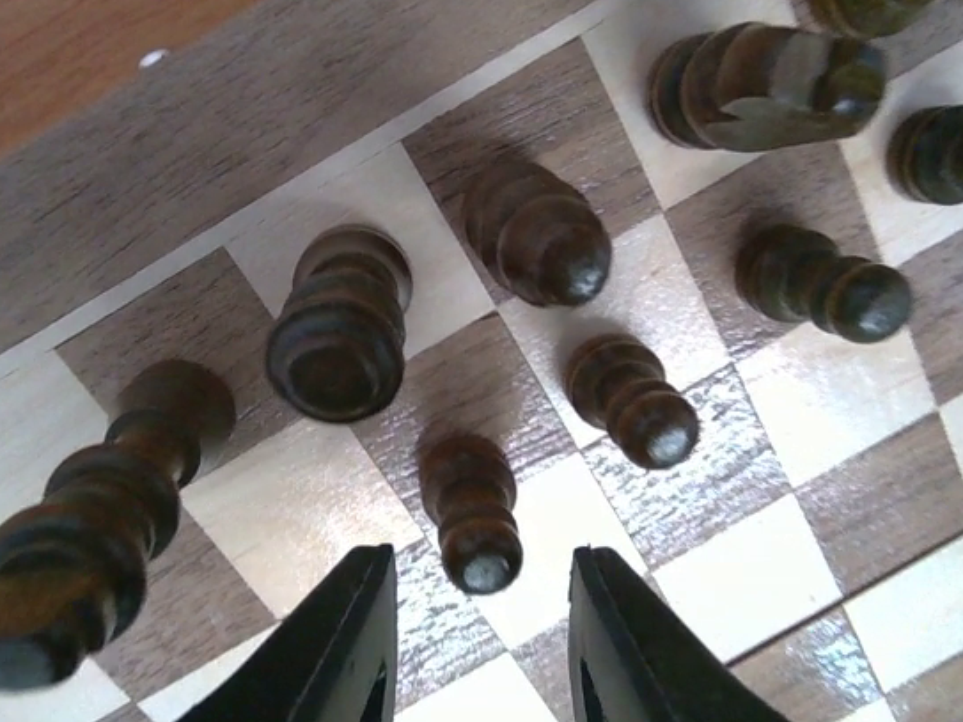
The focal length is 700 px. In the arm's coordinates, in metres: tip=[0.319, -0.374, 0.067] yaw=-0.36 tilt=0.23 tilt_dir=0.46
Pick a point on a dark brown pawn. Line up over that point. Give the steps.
Dark brown pawn: at (619, 392)
Spot straight below the gripper: (486, 588)
Offset right in the image ≈ 0.021 m
Offset up in the image ≈ 0.025 m
Image right, in the arm's axes = (cos(yaw), sin(yaw)) = (cos(-0.36), sin(-0.36)) = (0.936, -0.352)
Image up, in the arm's axes = (-sin(yaw), cos(yaw)) = (0.352, 0.936)
Move = offset right × image right + offset up × image up = 0.021 × (0.936, -0.352) + 0.025 × (0.352, 0.936) = (0.028, 0.016) m
New position = tip + move = (0.319, -0.374) + (0.028, 0.016) = (0.347, -0.358) m
Distance to move = √(0.028² + 0.016²) = 0.032 m
Lined up before moving (within 0.02 m)? 0.032 ≥ 0.02, so no
